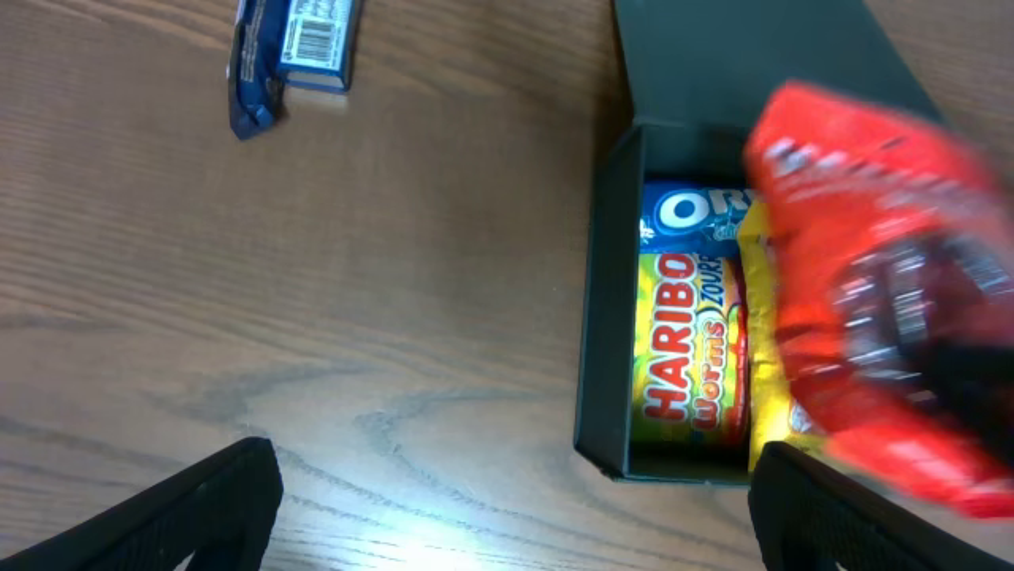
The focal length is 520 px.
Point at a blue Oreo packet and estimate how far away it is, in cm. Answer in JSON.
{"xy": [691, 213], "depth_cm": 30.2}
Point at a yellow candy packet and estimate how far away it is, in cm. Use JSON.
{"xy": [783, 422], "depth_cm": 29.0}
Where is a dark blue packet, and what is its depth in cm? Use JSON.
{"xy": [255, 84], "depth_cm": 29.8}
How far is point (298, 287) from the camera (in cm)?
31.3
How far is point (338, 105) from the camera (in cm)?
33.0
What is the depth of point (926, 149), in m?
0.192
